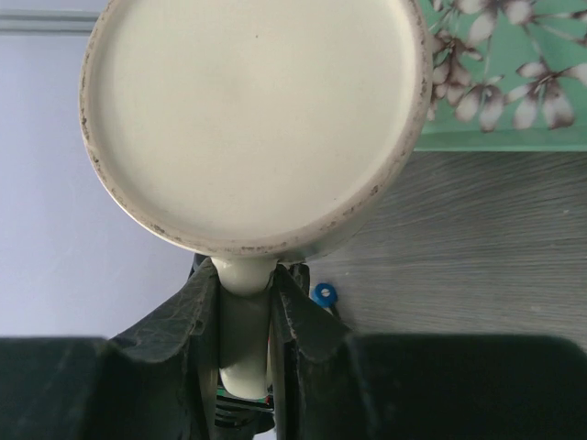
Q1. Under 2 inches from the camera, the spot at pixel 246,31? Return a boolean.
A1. False

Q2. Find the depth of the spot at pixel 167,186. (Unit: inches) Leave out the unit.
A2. 3.9

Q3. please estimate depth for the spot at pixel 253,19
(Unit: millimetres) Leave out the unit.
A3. 104

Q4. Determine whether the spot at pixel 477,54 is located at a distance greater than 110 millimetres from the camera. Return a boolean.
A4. True

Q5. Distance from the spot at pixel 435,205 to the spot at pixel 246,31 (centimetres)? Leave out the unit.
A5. 24.6

